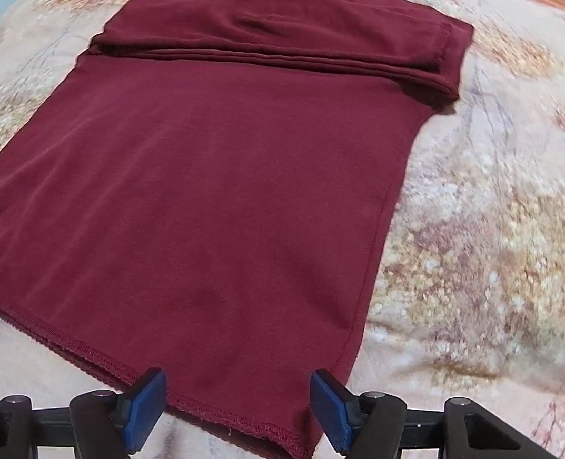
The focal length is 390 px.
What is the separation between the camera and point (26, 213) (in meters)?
0.28

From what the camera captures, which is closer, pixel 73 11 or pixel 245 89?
pixel 245 89

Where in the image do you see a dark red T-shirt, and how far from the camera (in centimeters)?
(211,173), 29.4 centimeters

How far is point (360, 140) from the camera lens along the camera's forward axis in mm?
307

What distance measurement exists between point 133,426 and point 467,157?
1.015 ft

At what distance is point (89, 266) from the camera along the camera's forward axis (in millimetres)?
252

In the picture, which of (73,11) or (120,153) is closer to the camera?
(120,153)

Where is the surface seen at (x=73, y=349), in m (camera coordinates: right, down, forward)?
(-0.130, 0.073, 0.213)

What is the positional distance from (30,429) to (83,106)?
1.254ft

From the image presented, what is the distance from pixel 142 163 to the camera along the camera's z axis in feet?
1.00

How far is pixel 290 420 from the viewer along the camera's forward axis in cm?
19.5

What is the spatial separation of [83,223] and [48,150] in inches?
4.52

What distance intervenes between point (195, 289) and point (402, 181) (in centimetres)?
16.7

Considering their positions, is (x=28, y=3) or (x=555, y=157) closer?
(x=555, y=157)

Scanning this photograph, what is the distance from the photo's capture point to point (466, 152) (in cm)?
30.3

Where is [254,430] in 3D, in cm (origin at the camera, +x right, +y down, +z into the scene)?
(-1.3, 10.6, 18.8)

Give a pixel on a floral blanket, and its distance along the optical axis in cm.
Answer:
(496,247), 25.2 cm

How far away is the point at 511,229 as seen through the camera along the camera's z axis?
0.850ft

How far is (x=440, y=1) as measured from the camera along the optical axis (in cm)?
44.6
